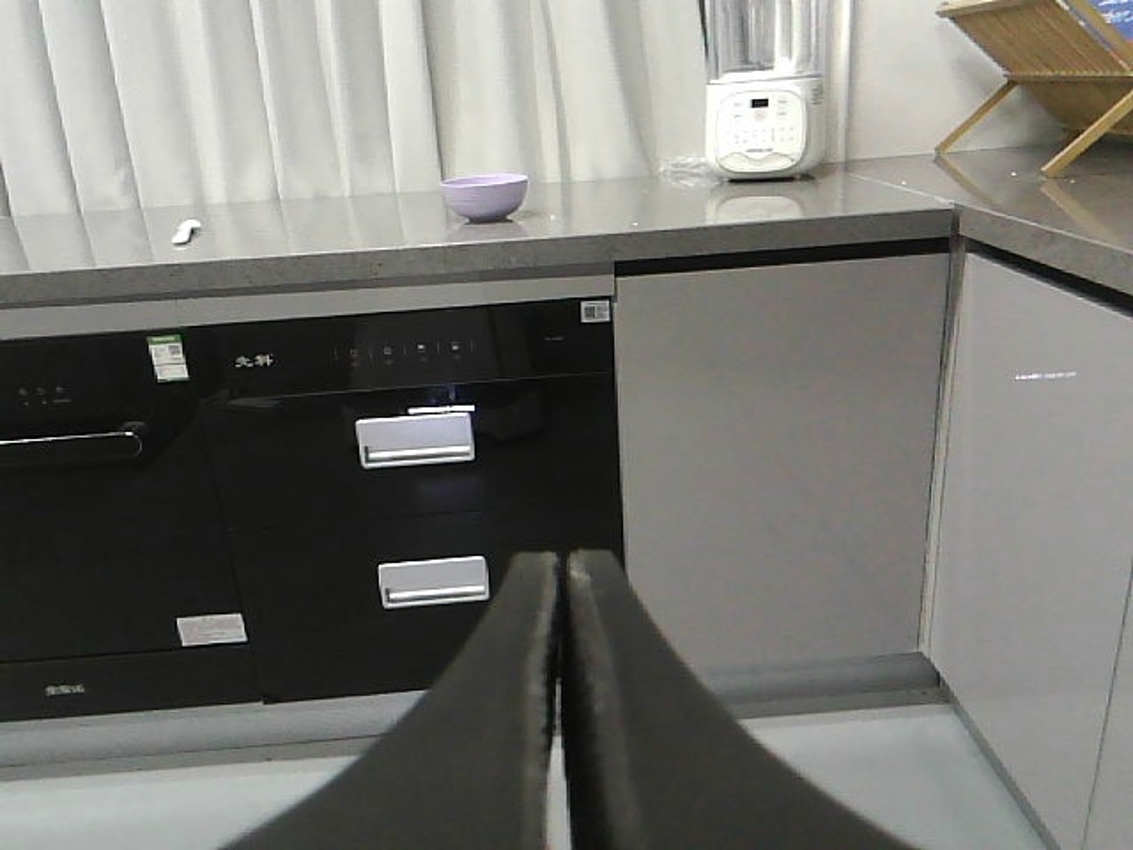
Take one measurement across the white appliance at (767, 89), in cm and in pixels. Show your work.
Actual size: about 18.8 cm
Endpoints: (709, 89), (824, 89)
Size in the image = 824 - 709 = 115 px
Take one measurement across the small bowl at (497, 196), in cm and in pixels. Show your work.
Actual size: about 11.6 cm
Endpoints: (446, 202), (525, 194)
Size in the image = sqrt((525 - 446)^2 + (202 - 194)^2) = 79 px
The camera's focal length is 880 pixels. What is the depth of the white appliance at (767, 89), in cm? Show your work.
Distance = focal length * actual size / size in the image = 880 * 18.8 / 115 = 143.9 cm
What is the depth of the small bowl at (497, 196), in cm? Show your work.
Distance = focal length * actual size / size in the image = 880 * 11.6 / 79 = 129.2 cm
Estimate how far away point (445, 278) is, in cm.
118.0
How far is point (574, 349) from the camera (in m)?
1.227
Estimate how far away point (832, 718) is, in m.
1.445
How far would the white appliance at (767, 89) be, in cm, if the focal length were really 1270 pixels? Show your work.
Distance = focal length * actual size / size in the image = 1270 * 18.8 / 115 = 207.6 cm
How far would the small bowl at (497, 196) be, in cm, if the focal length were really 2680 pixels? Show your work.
Distance = focal length * actual size / size in the image = 2680 * 11.6 / 79 = 393.5 cm
